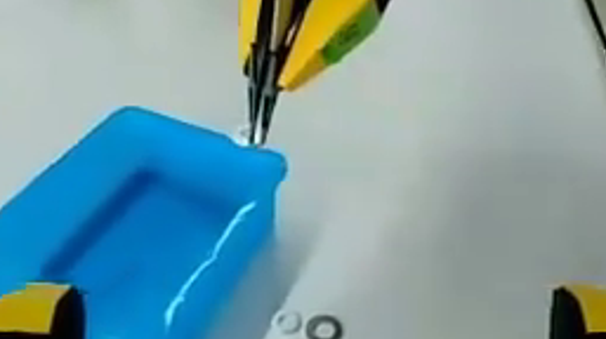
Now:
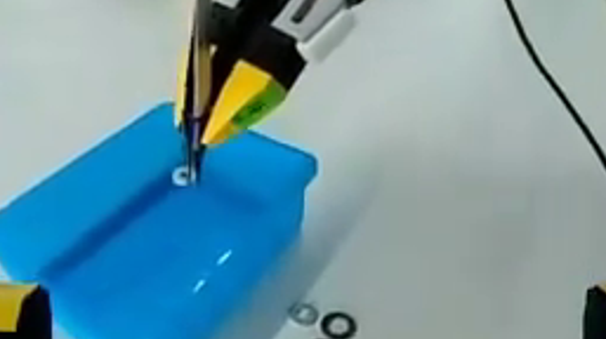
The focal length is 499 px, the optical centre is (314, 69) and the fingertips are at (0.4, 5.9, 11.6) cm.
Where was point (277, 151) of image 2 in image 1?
[245, 153]
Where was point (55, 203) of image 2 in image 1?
[18, 227]
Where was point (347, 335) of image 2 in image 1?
out of view
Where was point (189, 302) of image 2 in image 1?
[170, 318]
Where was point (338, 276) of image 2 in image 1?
[318, 278]
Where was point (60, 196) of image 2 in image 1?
[23, 219]
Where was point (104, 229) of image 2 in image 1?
[71, 250]
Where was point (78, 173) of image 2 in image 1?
[40, 192]
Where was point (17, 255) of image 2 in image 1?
out of view
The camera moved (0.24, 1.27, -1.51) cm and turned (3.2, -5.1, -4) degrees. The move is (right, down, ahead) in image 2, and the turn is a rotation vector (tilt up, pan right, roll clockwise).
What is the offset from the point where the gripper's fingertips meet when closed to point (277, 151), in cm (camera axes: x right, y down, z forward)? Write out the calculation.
Same point in image 1: (245, 153)
Lens distortion: small
Corrected for the turn = (245, 153) rotated by (-3.2, 5.1, 4) degrees = (283, 178)
Parallax in y = 178 - 151 = 27 px
Pixels from centre = 178 - 69 = 109 px
Depth = (focal length × move down - pixels from centre × move ahead) / parallax = (499 × 1.27 - 109 × (-1.51)) / 27 = (633.73 - (-164.59)) / 27 = 798.32 / 27 = 29.6 cm
Right of the camera = (x - centre x) × depth / focal length = (277 - 314) × 29.6 / 499 = -2.2 cm
Down from the camera = (y - centre y) × depth / focal length = (151 - 69) × 29.6 / 499 = 4.9 cm
Offset = (right, down, depth) - fingertips = (-2.2, 4.9, 29.6) - (0.4, 5.9, 11.6) = (-2.6, -1.0, 18.0) cm
Would closing now pinch that exact spot? no
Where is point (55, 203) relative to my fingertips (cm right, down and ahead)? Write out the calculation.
Same point in image 1: (18, 227)
Lens distortion: too large to triangulate
Depth ≈ 25.6 cm
Right of the camera ≈ -15.1 cm
Down from the camera ≈ 7.8 cm
Offset = (right, down, depth) - fingertips = (-15.1, 7.8, 25.6) - (0.4, 5.9, 11.6) = (-15.5, 1.9, 14.0) cm
Would closing now pinch that exact spot? no
